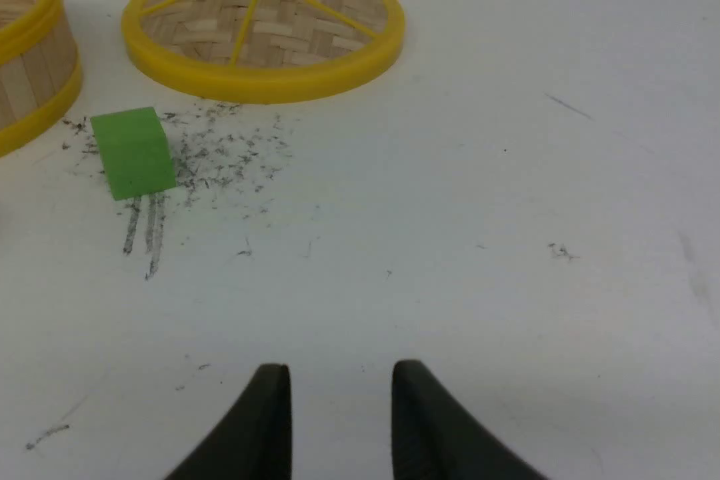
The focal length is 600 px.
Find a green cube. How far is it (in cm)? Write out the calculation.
Location: (129, 131)
Endpoints: (124, 111), (145, 194)
Span in pixels = √((145 − 124)² + (194 − 111)²) = 86 px
Actual span ≈ 4.4 cm
Depth = focal length × actual span / span in pixels = 600 × 4.4 / 86 = 30.7 cm
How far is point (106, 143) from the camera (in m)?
0.302
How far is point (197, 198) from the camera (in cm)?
31.8
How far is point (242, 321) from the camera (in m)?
0.258
